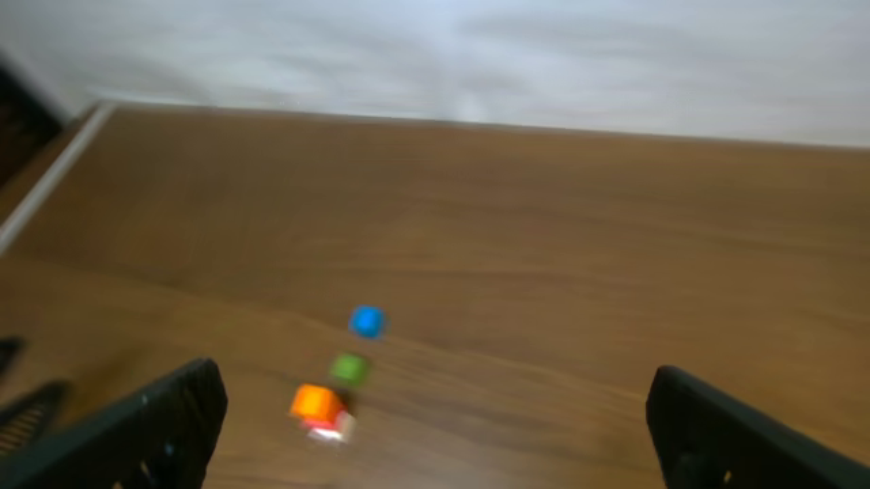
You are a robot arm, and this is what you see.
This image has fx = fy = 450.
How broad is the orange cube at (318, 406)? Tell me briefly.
The width of the orange cube at (318, 406) is 4.7 cm.
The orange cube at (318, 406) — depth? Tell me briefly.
The depth at the orange cube at (318, 406) is 43.6 cm.
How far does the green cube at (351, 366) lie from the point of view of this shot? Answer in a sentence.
Measured from the camera, the green cube at (351, 366) is 51.0 cm away.
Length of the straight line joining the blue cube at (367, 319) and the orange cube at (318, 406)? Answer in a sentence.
The distance from the blue cube at (367, 319) to the orange cube at (318, 406) is 12.7 cm.
